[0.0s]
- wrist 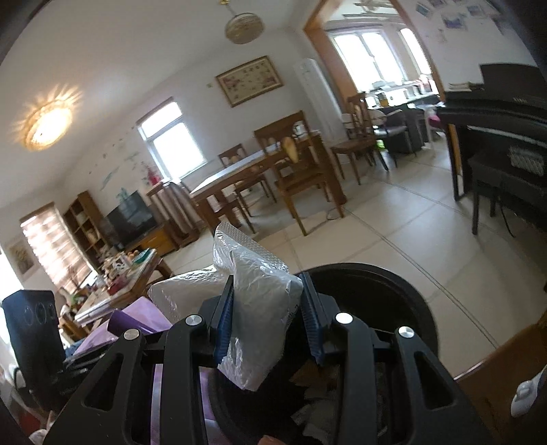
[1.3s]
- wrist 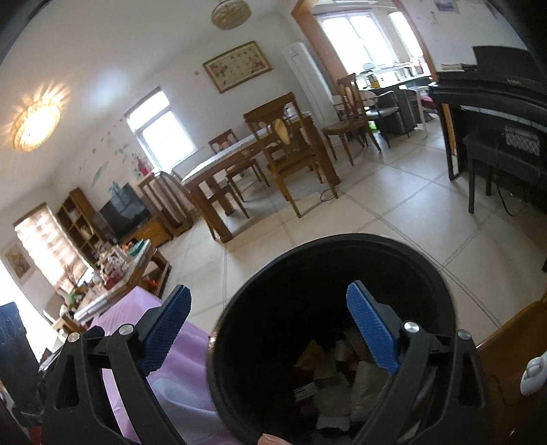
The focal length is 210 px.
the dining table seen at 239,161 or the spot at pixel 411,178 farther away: The dining table seen at 239,161.
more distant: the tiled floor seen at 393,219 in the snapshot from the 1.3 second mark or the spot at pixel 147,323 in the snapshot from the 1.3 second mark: The tiled floor seen at 393,219 in the snapshot from the 1.3 second mark.
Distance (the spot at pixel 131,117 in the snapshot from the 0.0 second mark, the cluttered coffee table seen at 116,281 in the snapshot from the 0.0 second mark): 2.89 meters.
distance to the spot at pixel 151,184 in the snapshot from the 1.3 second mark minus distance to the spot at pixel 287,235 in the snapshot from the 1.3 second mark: 1.34 meters.
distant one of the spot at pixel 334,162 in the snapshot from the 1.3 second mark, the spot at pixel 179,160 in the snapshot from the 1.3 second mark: The spot at pixel 179,160 in the snapshot from the 1.3 second mark.
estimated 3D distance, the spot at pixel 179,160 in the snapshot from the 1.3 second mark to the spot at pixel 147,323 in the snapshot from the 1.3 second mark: 3.71 meters.
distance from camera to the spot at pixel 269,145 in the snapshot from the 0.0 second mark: 1.54 meters.
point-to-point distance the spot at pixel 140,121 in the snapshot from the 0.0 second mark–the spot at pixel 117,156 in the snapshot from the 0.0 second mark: 0.80 meters.
